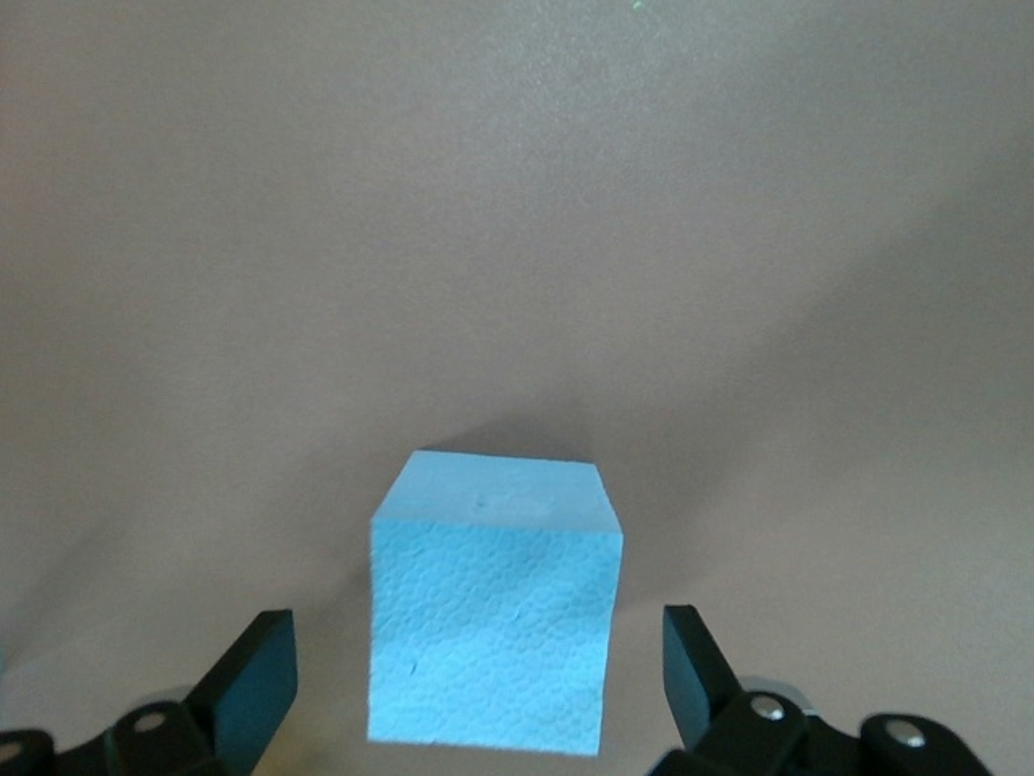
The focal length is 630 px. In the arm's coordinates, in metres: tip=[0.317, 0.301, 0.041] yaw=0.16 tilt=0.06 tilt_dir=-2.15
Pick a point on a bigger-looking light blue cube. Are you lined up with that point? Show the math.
Bigger-looking light blue cube: at (496, 550)
Spot straight below the gripper: (479, 618)
Gap right in the picture ~ 0.006 m
Gap up in the picture ~ 0.024 m
Picture right, in the arm's axes = (cos(yaw), sin(yaw)) = (cos(0.16), sin(0.16)) = (0.987, 0.159)
Picture up, in the arm's axes = (-sin(yaw), cos(yaw)) = (-0.159, 0.987)
Move = gap right * picture right + gap up * picture up = 0.006 * (0.987, 0.159) + 0.024 * (-0.159, 0.987) = (0.002, 0.025) m
New position = tip + move = (0.317, 0.301) + (0.002, 0.025) = (0.319, 0.326) m
Distance to move = sqrt(0.002**2 + 0.025**2) = 0.025 m
Lined up (within 0.02 m)? 0.025 >= 0.02, so no
